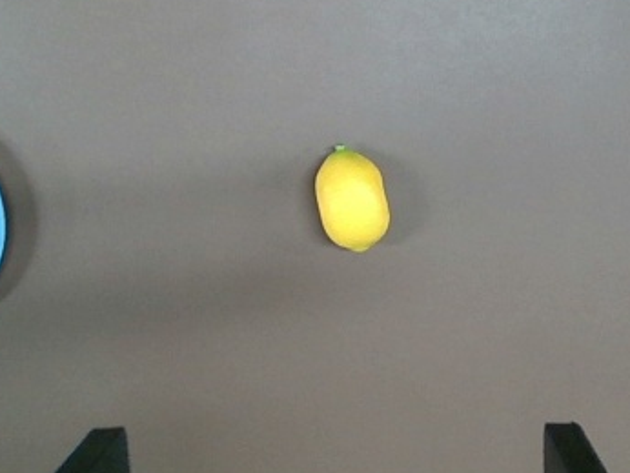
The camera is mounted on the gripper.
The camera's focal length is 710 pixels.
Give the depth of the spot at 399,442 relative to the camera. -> From where the picture was taken, the spot at 399,442 is about 27.6 in away.
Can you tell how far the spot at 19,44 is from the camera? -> From the viewpoint of this photo, the spot at 19,44 is 25.0 in away.
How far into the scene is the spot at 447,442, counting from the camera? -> The spot at 447,442 is at a depth of 27.4 in.
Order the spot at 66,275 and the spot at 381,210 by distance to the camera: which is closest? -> In the depth comparison of the spot at 66,275 and the spot at 381,210, the closer one is the spot at 381,210.
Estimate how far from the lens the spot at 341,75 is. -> The image puts the spot at 341,75 at a depth of 24.4 in.
